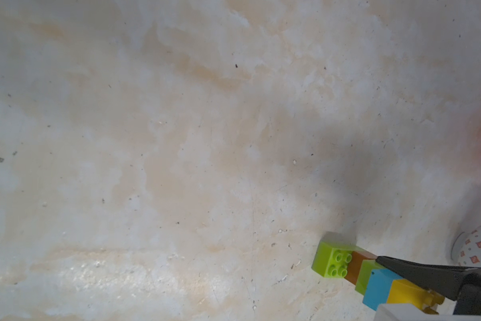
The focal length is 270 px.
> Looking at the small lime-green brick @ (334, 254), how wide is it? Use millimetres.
about 36 mm
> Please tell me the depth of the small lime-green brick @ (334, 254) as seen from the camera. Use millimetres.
about 281 mm
